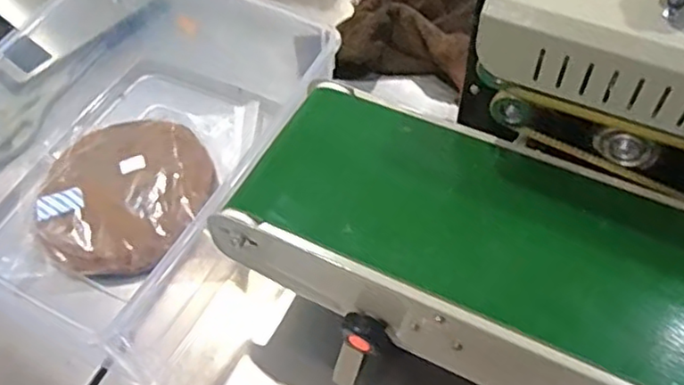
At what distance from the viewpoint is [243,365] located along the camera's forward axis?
537 mm

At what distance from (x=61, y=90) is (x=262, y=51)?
23.4 centimetres

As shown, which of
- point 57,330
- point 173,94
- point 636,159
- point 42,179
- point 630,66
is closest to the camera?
point 630,66

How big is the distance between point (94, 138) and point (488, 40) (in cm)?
42.7

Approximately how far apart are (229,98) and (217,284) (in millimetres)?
229

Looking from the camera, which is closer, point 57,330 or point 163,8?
point 57,330

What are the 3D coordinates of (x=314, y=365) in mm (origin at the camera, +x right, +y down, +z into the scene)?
(-24, 148, 534)

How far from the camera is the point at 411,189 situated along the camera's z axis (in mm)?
480

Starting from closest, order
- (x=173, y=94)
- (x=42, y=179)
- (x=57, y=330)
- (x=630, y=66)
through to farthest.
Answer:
1. (x=630, y=66)
2. (x=57, y=330)
3. (x=42, y=179)
4. (x=173, y=94)

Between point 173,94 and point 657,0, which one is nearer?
point 657,0

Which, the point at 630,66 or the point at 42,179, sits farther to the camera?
the point at 42,179

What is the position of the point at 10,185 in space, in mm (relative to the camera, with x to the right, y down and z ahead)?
(-345, -6, 657)

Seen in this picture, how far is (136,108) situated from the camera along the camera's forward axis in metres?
0.721

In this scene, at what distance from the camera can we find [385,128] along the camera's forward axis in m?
0.502

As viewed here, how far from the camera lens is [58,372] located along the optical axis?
53.9 centimetres

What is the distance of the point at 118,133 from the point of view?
66.9 centimetres

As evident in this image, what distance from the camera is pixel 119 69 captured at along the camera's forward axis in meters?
0.750

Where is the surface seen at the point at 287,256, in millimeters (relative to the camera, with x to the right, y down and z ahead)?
(-41, 48, 470)

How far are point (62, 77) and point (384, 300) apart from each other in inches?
19.25

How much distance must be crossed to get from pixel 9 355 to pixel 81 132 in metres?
0.250

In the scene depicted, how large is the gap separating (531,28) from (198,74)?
433mm

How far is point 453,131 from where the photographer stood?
512 millimetres

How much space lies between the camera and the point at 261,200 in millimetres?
470
